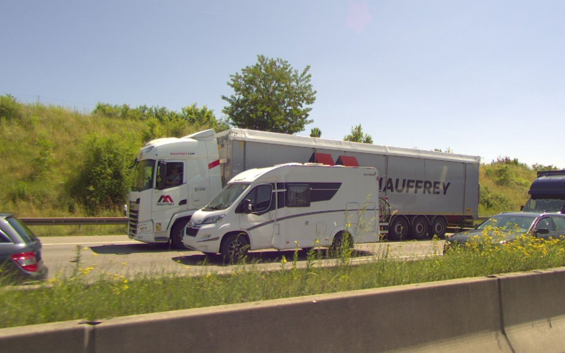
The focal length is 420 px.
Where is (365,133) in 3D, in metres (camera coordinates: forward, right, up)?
(41.20, 8.19, 4.07)

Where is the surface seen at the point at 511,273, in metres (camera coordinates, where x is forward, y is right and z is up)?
(3.95, 2.20, -0.90)

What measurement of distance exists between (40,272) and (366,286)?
2664 millimetres

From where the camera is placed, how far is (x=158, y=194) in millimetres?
13233

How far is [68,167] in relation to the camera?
24437mm

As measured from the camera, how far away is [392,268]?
4.33 m

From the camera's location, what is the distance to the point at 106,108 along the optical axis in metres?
35.4

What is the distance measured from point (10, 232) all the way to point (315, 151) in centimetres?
1197

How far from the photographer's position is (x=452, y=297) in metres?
3.52

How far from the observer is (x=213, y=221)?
35.0 ft

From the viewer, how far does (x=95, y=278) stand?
7929mm

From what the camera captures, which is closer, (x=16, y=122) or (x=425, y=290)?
(x=425, y=290)

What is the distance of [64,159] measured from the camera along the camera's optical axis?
25561 mm

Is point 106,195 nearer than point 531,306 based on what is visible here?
No

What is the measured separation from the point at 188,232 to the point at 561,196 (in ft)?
54.4

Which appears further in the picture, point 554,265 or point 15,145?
point 15,145

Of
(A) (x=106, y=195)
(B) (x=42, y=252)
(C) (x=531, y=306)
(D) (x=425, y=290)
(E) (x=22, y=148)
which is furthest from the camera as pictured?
(E) (x=22, y=148)

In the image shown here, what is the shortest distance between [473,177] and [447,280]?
19445 mm

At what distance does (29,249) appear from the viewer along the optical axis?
5.46 metres

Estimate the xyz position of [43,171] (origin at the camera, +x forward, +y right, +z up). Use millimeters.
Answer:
(23383, -13232, 219)

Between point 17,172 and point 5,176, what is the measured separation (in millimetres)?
652

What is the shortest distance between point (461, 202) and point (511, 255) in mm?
17583

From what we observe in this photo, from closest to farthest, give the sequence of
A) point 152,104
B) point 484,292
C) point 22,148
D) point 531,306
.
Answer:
1. point 484,292
2. point 531,306
3. point 22,148
4. point 152,104
